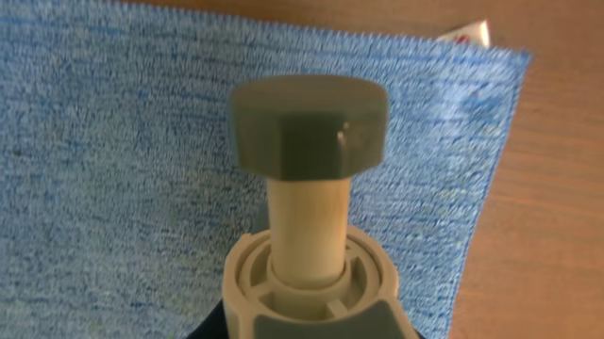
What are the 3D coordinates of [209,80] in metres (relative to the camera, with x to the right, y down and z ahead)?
(-0.033, -0.034, 0.116)

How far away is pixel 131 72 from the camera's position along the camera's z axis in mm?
115

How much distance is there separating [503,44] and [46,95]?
17.8 cm

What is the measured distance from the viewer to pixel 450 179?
12.5cm

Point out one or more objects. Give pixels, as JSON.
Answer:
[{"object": "grey plunger button", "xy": [310, 112]}]

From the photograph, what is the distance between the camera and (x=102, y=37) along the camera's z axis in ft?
0.366

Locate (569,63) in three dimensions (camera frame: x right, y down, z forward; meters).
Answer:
(0.111, -0.044, 0.123)

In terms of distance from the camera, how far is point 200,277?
0.129 meters

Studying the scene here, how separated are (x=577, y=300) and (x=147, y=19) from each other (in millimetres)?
224

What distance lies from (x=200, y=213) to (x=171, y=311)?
4.7 centimetres

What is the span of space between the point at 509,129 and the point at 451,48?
0.045m

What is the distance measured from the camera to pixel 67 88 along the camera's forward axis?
0.114 meters

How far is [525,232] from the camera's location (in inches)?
5.37

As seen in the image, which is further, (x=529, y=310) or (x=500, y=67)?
(x=529, y=310)

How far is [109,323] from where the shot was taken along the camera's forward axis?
132 mm

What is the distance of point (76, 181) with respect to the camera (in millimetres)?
120

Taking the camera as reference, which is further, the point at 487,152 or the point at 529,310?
the point at 529,310

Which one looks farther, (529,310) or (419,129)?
(529,310)
